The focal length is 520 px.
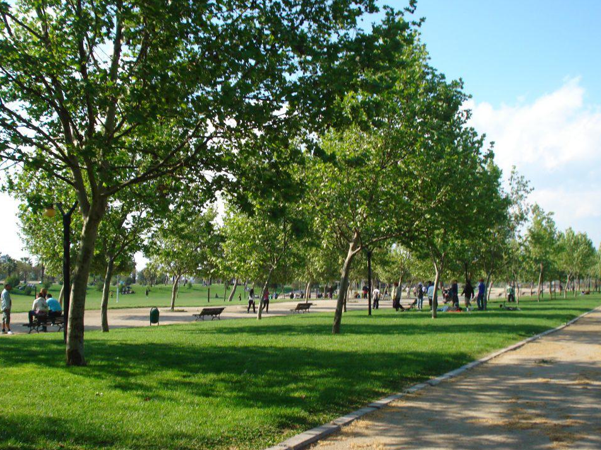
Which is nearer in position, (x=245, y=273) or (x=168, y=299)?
(x=245, y=273)

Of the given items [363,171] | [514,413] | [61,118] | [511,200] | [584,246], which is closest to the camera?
[514,413]

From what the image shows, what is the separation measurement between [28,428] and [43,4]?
23.0ft

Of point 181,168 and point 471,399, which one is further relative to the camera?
point 181,168

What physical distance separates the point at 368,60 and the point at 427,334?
9.66m

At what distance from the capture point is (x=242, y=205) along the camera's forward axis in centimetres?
987

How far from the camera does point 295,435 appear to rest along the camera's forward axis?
5590mm

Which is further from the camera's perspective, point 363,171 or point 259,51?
point 363,171

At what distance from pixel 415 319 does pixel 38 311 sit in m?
16.1

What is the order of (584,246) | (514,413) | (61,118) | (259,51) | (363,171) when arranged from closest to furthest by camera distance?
(514,413)
(259,51)
(61,118)
(363,171)
(584,246)

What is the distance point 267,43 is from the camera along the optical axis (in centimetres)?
903

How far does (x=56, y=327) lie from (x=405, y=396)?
1885 centimetres

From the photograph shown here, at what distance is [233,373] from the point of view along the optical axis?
8.88m

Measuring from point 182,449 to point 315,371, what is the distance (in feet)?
14.4

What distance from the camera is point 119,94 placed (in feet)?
26.5

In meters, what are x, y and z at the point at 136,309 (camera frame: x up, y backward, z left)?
(-6.73, -41.29, 13.13)

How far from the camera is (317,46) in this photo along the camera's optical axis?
9049 mm

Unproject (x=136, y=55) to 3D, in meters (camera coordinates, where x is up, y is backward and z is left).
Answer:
(3.19, -9.78, 3.08)

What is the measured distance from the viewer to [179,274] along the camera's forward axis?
4223cm

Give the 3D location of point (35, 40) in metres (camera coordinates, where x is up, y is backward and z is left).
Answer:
(3.43, -9.67, 4.93)

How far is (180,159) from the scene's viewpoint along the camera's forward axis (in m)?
9.94

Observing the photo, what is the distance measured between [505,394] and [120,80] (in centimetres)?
787

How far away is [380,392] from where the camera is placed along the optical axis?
7.83m
